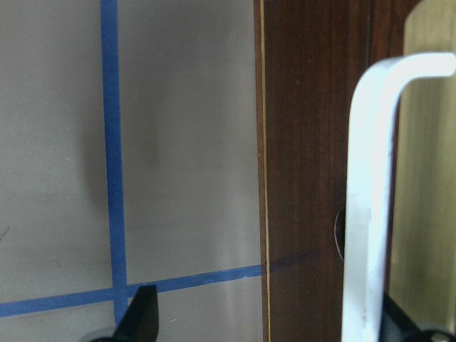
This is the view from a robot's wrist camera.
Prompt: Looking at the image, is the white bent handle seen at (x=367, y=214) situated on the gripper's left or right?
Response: right

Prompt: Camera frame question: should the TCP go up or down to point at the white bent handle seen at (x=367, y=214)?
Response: up

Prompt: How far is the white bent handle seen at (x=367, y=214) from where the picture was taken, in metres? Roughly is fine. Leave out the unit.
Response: 0.13

